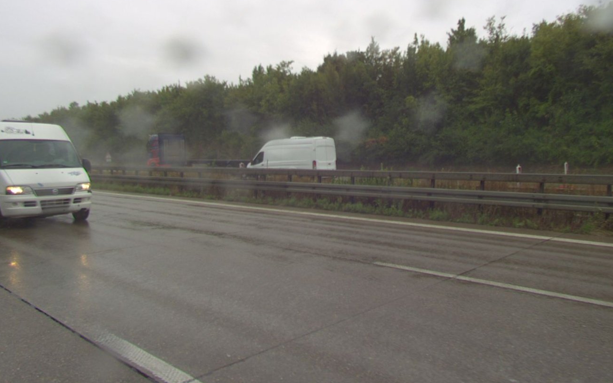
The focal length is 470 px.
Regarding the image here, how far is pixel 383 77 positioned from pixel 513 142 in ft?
56.9

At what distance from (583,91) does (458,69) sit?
10610 millimetres

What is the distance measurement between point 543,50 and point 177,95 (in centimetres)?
5685

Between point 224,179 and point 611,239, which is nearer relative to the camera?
point 611,239

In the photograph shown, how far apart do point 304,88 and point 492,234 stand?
4442 centimetres

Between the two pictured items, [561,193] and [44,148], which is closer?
[561,193]

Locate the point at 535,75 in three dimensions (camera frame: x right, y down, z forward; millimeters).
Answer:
(16835, -8286, 33575)

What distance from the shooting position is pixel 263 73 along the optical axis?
68130mm

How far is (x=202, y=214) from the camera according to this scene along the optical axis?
1368 cm

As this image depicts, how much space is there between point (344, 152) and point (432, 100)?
2193 centimetres

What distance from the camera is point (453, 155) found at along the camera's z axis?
36796 mm

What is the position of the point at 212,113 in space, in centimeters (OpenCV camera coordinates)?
(-1241, -1006, 6250)

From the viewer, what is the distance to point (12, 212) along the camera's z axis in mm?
12030

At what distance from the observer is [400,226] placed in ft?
35.2

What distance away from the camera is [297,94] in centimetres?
5077

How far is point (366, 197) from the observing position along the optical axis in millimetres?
12973

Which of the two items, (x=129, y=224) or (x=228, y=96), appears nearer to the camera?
(x=129, y=224)

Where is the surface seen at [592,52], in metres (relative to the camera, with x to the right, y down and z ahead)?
(20.14, -9.49, 31.83)

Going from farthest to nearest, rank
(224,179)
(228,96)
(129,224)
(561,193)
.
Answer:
1. (228,96)
2. (224,179)
3. (129,224)
4. (561,193)

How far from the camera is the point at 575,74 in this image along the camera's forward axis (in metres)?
34.5

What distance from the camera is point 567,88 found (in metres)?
33.8

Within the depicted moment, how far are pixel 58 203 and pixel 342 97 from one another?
3853 cm

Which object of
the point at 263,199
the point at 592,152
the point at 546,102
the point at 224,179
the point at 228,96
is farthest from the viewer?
the point at 228,96
